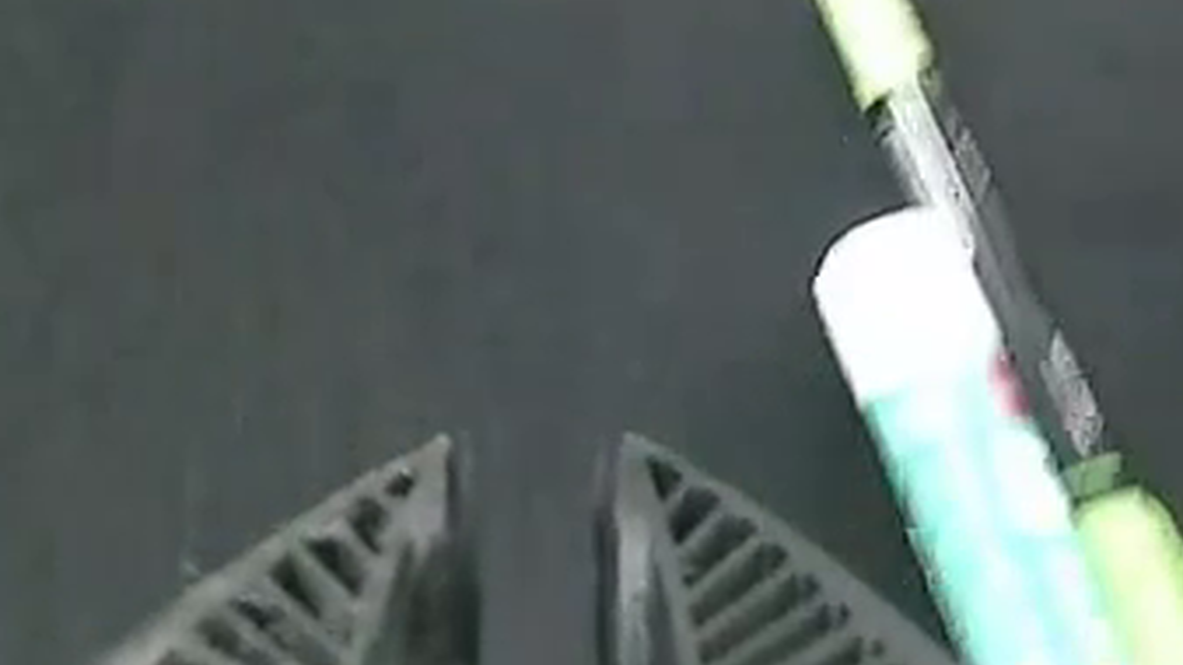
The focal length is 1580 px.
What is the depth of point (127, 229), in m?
0.235
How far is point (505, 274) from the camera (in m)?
0.238
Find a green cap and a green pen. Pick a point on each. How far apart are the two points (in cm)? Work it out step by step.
Green cap: at (869, 12), depth ≈ 25.5 cm
Green pen: at (1163, 607), depth ≈ 21.7 cm
Offset in the image plane ≈ 9.3 cm
Depth offset = 25.5 − 21.7 = 3.8 cm
Straight-line distance = √(offset in the image plane² + depth offset²) = √(9.3² + 3.8²) = 10.0 cm
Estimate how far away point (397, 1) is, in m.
0.256
